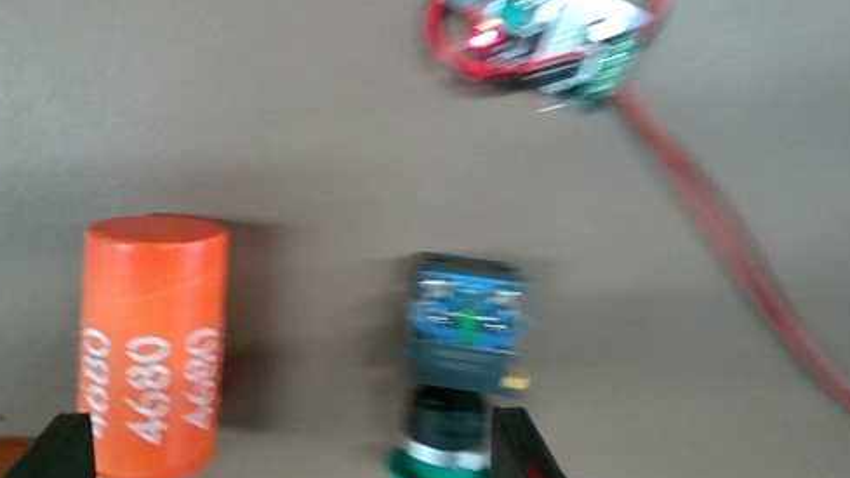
Operator: In the camera image, if the gripper moves a little to the left, is it moving toward or away from the orange cylinder at <152, 346>?
A. toward
B. away from
Robot: A
Operator: Suppose the green-capped button at <458, 381> and the orange cylinder at <152, 346> switched positions. On which side of the green-capped button at <458, 381> would the orange cylinder at <152, 346> then be, left or right?
A. left
B. right
Robot: B
